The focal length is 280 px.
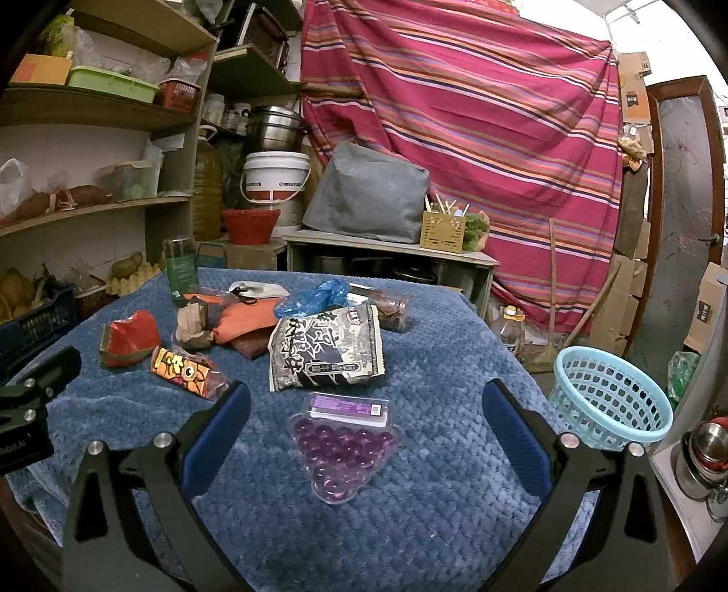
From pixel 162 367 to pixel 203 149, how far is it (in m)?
0.993

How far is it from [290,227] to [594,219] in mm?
1629

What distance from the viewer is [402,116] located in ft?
3.622

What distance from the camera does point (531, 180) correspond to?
1143mm

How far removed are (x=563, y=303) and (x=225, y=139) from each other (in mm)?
1959

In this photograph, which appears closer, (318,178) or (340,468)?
(340,468)

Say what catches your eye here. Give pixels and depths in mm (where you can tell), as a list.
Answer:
- light blue basket (610, 396)
- bead pack (341, 446): 202 mm

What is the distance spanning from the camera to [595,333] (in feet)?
4.356

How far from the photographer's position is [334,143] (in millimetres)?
1206

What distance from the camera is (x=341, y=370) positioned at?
26.1 cm

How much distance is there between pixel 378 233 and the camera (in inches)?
40.25

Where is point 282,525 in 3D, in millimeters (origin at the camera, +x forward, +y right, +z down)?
(130, -53, 144)

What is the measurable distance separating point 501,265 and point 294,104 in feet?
4.430

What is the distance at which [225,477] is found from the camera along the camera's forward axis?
15.8cm

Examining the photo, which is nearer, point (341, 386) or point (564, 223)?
point (341, 386)

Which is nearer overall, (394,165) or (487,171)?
(394,165)

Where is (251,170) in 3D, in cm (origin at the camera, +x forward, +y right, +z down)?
(104.2, -48.8, -54.9)

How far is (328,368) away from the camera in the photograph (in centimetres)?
26.1
